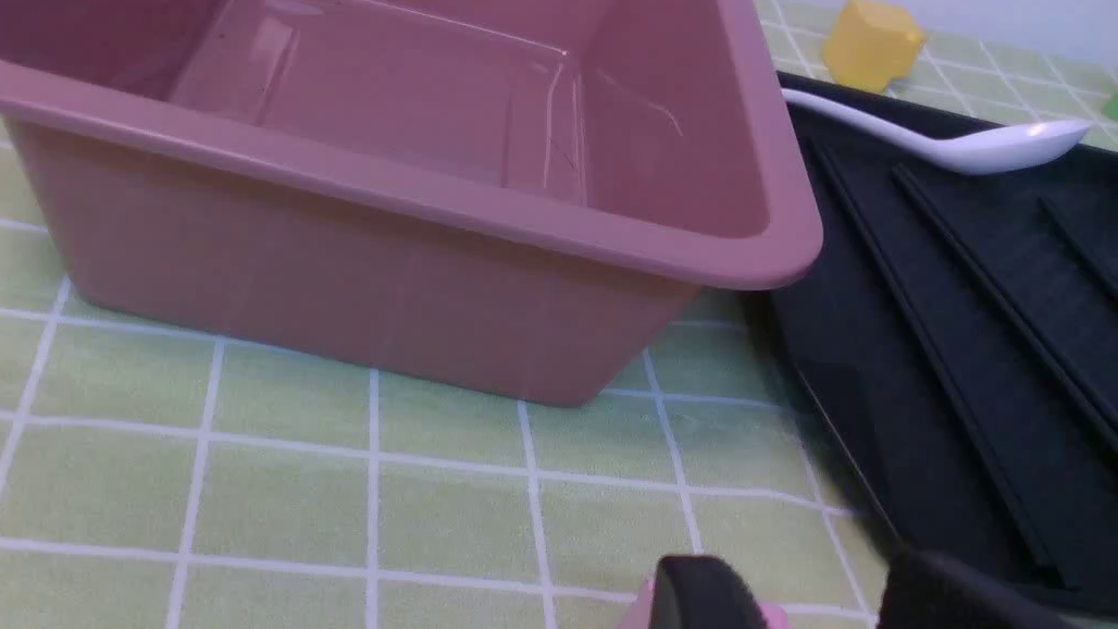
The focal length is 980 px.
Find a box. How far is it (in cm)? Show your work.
Position in the image: (334, 263)
Edge pixels: (34, 193), (811, 193)
Span in the image = 811 - 34 = 777 px
Actual span ~ 20.2 cm
Depth = focal length * actual span / span in the image = 980 * 20.2 / 777 = 25.5 cm
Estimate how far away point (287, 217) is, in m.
0.24
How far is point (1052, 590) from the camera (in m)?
0.30
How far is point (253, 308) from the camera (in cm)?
28.0
